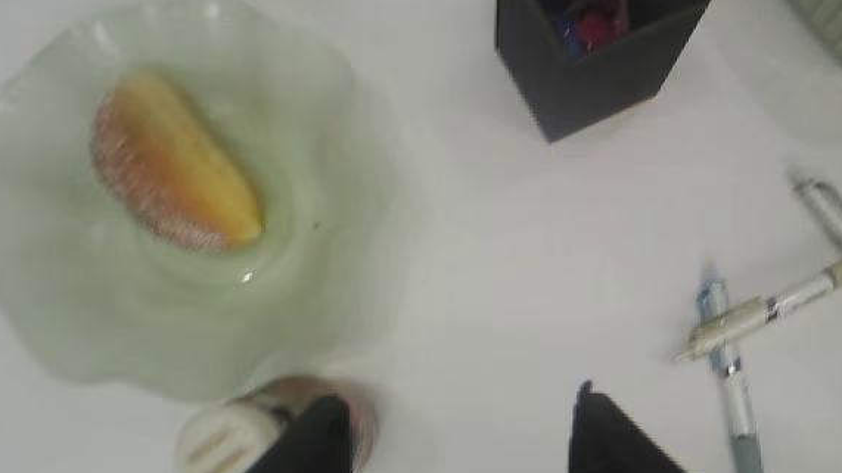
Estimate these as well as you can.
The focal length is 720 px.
Relative to the gripper, the grey pen at pixel (712, 298) is on the right.
The separation between the fingertips and the bread measures 0.292 m.
In the pointing direction, the distance still to close between the jaws and the grey pen at pixel (712, 298) is 0.256 m.
